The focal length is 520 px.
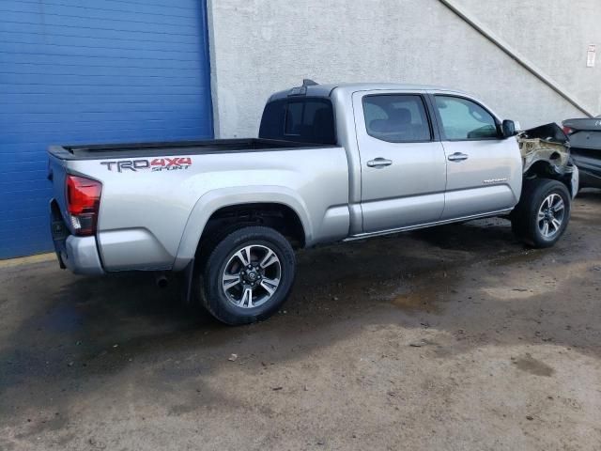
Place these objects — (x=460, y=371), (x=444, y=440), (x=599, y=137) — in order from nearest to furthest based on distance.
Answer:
(x=444, y=440) < (x=460, y=371) < (x=599, y=137)

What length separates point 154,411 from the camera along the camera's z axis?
3047 millimetres

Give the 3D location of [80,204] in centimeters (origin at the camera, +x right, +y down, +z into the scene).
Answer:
(-142, -14, 334)

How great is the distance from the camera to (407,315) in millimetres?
4320

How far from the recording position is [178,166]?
3.61 metres

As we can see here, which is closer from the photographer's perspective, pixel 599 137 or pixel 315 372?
pixel 315 372

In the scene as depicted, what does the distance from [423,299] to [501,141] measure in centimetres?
205

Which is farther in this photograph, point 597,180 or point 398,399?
point 597,180

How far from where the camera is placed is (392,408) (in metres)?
3.02

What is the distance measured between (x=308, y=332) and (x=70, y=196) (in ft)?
6.50

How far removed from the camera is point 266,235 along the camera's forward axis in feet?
13.3

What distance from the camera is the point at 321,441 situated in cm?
274

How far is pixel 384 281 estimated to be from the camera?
5.14 metres

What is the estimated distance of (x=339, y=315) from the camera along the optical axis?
4359 mm

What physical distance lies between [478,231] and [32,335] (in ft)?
17.9

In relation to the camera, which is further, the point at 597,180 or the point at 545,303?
the point at 597,180

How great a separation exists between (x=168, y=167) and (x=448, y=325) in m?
2.46

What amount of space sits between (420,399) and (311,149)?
209cm

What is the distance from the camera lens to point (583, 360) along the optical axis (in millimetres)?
3529

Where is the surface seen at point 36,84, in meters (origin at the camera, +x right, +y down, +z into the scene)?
(-3.07, -1.64, 6.02)

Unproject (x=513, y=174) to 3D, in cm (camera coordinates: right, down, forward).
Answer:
(230, -55, 561)

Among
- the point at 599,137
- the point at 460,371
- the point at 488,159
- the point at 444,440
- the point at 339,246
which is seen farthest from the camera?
the point at 599,137

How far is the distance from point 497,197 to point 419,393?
302 centimetres
